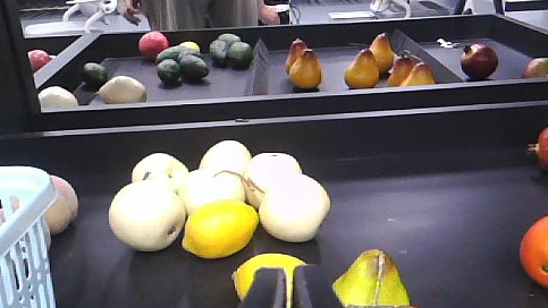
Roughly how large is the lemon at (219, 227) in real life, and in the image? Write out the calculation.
Physical size ~ 7.5 cm
Edges: (204, 258), (234, 199)
Apparent size = sqrt((234 - 204)**2 + (258 - 199)**2) = 66 px
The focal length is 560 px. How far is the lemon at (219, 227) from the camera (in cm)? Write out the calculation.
Distance from the camera = focal length * physical size / apparent size = 560 * 7.5 / 66 = 63.6 cm
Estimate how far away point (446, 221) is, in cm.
71.1
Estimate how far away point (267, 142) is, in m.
0.891
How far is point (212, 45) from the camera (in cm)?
152.2
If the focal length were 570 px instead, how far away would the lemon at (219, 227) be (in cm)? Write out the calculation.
Distance from the camera = focal length * physical size / apparent size = 570 * 7.5 / 66 = 64.8 cm
